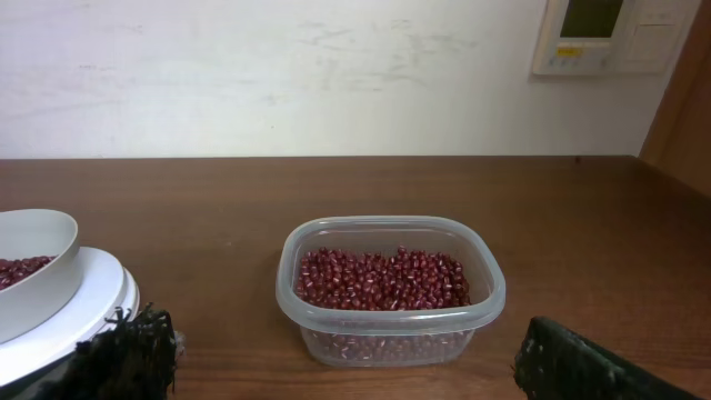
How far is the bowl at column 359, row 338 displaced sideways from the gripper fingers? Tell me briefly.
4 millimeters right or so.
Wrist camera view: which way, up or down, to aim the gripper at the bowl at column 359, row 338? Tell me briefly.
That's a move down.
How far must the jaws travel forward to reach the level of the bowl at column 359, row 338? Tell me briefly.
Around 112 millimeters to go.
